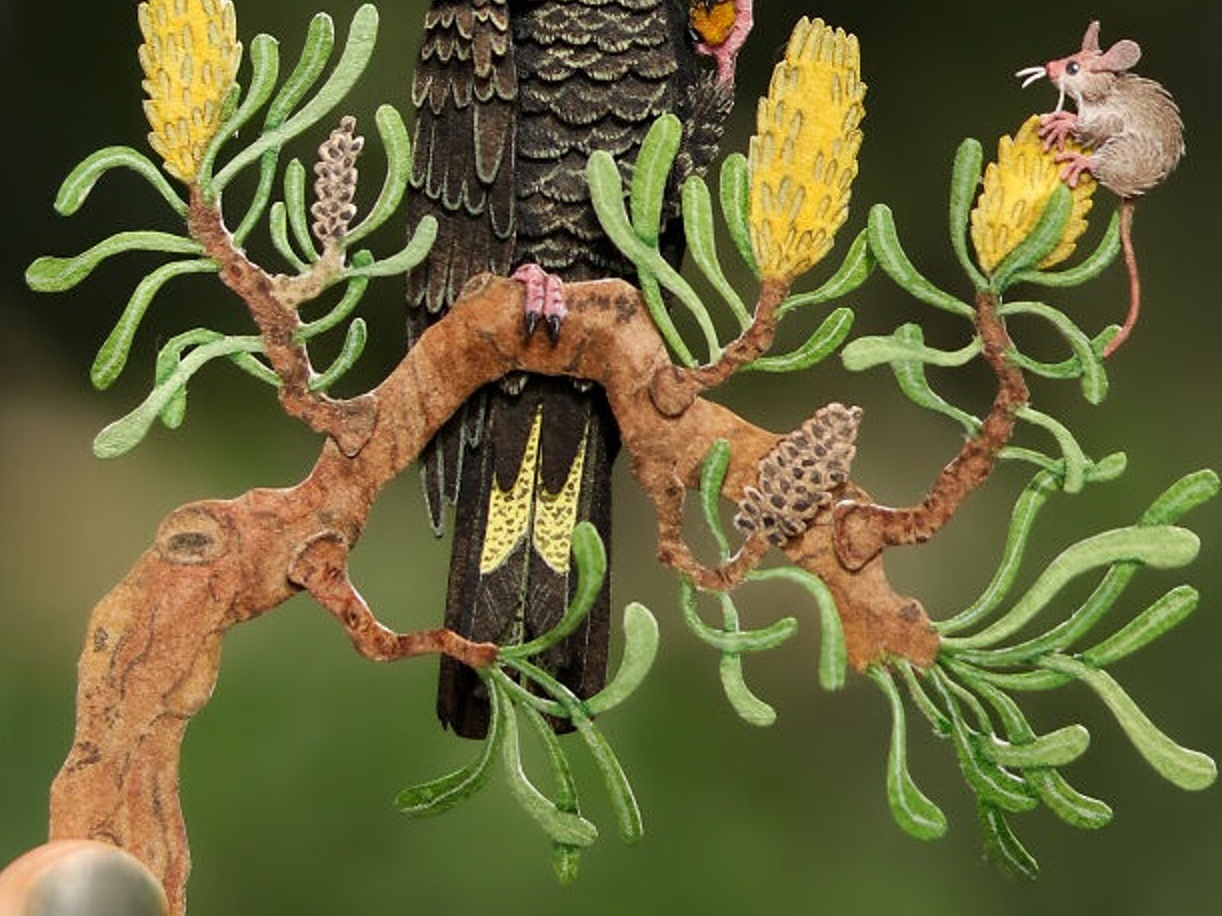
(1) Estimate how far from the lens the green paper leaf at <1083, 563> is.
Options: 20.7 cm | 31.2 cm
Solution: 20.7 cm
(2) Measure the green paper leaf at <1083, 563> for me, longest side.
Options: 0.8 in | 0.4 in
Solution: 0.8 in
